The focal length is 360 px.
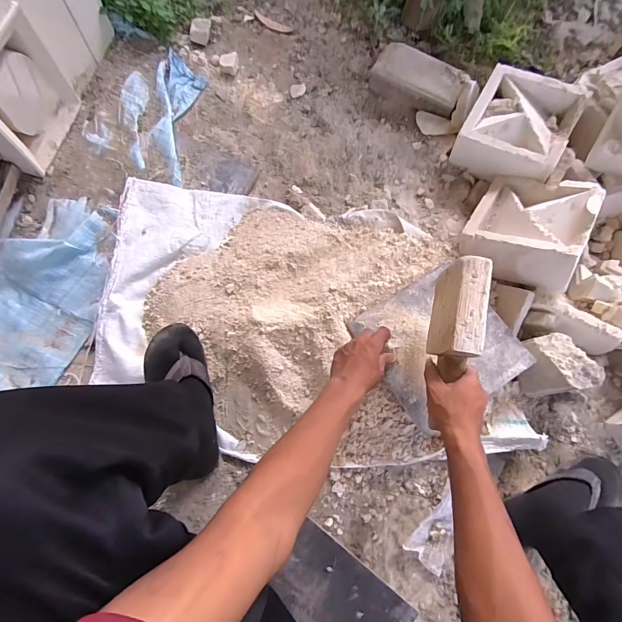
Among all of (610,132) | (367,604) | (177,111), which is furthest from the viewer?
(177,111)

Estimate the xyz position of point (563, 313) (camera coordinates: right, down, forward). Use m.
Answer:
(0.469, 0.007, 0.669)

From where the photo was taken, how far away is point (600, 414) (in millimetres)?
705

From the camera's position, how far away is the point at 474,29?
2.994ft

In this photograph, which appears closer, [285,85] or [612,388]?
[612,388]

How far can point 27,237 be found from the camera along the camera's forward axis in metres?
0.727

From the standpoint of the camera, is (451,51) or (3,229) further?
(451,51)

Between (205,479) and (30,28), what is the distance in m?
0.893

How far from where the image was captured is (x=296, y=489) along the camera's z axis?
344mm

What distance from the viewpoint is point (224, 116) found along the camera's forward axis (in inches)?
34.94

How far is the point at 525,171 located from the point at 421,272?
0.304 meters

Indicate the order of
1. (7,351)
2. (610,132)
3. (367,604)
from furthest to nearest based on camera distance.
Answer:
(610,132) → (7,351) → (367,604)

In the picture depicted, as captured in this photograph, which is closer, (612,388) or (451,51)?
(612,388)

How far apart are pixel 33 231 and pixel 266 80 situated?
0.637 metres

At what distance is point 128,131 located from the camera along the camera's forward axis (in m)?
0.833

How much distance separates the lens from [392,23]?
0.968 metres

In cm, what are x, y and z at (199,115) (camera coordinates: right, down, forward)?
(-26.5, -46.0, 88.4)

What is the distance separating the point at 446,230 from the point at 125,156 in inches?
28.15

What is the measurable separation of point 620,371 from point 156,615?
2.837ft

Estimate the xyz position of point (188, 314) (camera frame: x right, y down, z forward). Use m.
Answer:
(-0.233, 0.010, 0.685)

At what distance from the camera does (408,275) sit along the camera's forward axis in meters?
0.707

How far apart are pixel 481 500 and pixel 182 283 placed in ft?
1.997

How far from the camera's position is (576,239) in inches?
26.37
